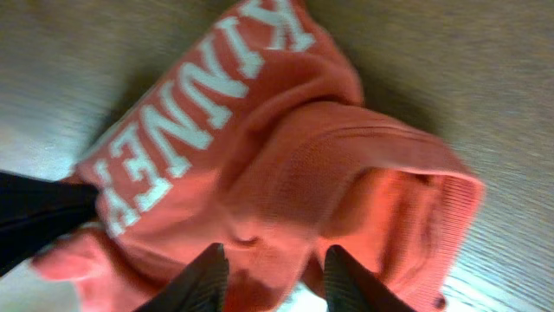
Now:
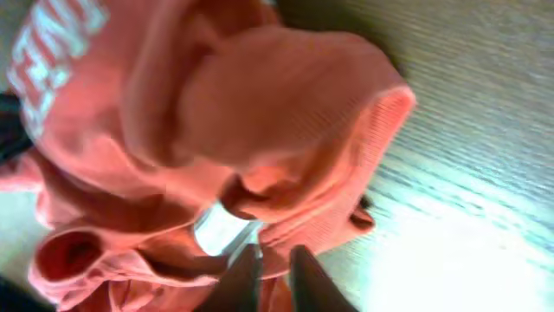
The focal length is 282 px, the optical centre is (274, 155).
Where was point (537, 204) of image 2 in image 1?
out of view
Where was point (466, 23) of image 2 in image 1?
[531, 181]
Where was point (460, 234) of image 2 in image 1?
out of view
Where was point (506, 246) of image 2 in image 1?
out of view
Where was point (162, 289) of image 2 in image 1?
out of view
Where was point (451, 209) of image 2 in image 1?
out of view
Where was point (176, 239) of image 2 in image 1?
out of view
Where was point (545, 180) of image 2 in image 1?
out of view
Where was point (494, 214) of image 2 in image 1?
out of view
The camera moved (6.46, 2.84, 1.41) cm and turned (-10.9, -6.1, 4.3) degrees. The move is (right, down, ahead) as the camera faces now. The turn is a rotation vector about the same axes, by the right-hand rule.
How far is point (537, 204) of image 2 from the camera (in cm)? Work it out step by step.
Match in image 1: out of view, so can't triangulate
Depth ≈ 12.2 cm
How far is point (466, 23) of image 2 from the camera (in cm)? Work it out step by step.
Match in image 1: (531, 181)
Lens distortion: small
Without the rotation = (531, 181) rotated by (10.9, 6.1, -4.3) degrees = (594, 104)
Parallax in x = 594 − 466 = 128 px
Pixels from centre = 594 − 274 = 320 px
Depth = (focal length × move right − pixels from centre × move ahead) / parallax = (282 × 6.46 − 320 × 1.41) / 128 = (1821.72 − 451.2) / 128 = 1370.52 / 128 = 10.7 cm
